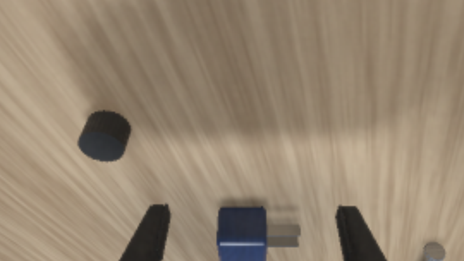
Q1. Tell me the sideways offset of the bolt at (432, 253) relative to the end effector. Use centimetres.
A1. 11.2 cm right

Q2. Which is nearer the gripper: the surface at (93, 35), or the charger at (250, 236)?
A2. the charger at (250, 236)

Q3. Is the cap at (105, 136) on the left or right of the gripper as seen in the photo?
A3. left

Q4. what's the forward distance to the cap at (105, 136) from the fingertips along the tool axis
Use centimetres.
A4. approx. 2.3 cm

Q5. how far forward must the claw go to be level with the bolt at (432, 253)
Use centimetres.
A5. approx. 3.4 cm

